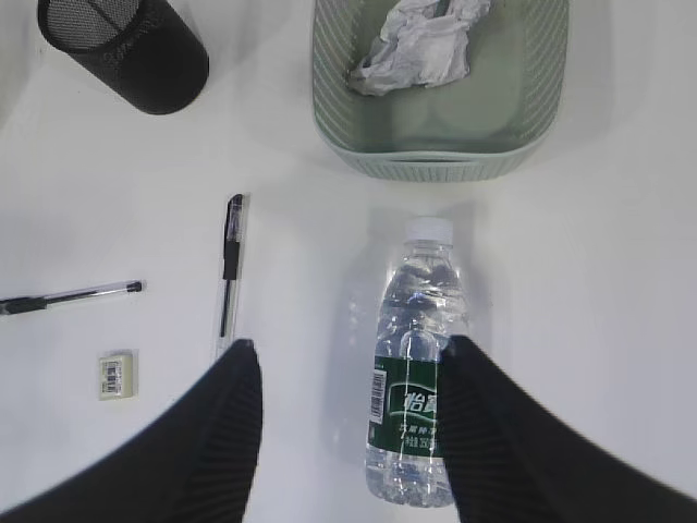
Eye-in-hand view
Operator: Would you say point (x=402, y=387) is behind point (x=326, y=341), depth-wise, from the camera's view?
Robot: No
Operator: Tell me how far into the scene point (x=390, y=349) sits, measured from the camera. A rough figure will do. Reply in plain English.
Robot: Estimated at 33 cm.
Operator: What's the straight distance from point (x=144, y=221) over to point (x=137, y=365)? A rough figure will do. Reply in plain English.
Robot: I get 11 cm.
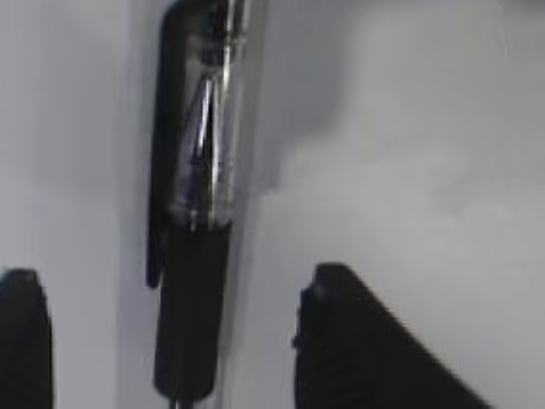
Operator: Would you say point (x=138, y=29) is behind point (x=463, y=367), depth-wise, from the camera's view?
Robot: No
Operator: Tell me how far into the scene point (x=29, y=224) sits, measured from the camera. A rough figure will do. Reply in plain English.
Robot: Estimated at 15 cm.
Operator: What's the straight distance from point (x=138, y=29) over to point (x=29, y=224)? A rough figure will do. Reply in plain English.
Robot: I get 4 cm.
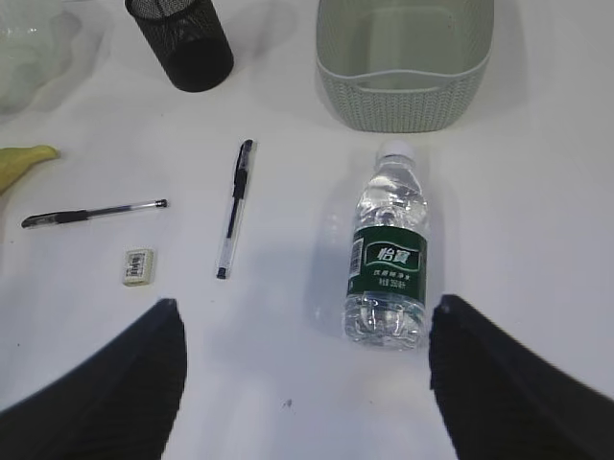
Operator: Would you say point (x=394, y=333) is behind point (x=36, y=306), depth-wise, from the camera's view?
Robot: No
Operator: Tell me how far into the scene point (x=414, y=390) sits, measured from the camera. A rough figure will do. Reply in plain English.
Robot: Estimated at 36 cm.
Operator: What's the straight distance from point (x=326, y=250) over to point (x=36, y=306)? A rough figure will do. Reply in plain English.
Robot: I get 28 cm.
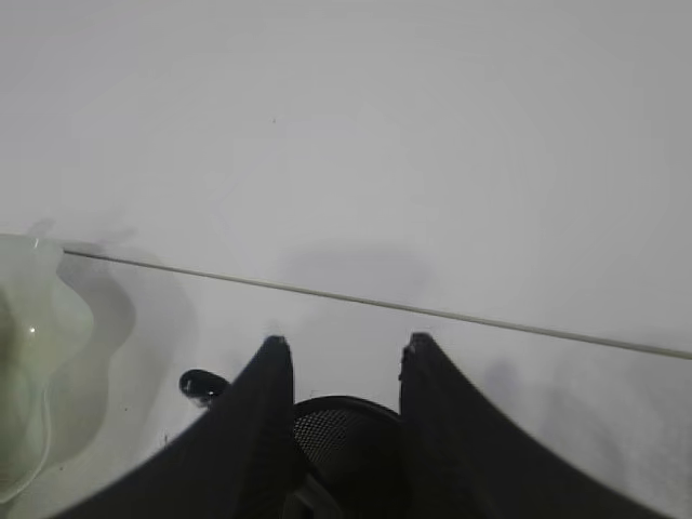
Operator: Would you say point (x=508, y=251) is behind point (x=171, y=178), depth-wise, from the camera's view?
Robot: No
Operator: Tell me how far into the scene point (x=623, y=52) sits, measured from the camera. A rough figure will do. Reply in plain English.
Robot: Estimated at 43 cm.
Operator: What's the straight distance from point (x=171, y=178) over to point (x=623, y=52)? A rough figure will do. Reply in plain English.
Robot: I get 38 cm.
